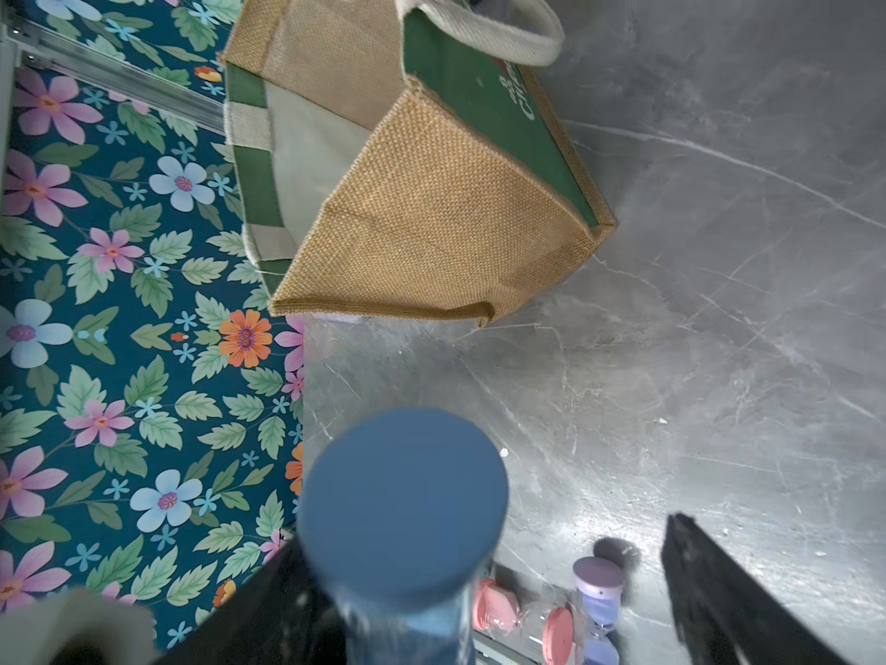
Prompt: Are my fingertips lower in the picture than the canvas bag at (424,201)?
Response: yes

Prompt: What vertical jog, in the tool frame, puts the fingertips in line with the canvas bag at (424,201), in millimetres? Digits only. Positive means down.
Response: -47

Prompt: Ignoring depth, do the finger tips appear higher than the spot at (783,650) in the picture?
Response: yes

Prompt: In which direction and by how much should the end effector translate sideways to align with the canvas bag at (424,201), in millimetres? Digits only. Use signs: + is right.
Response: -44

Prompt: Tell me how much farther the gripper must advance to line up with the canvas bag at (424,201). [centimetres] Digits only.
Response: 18.6

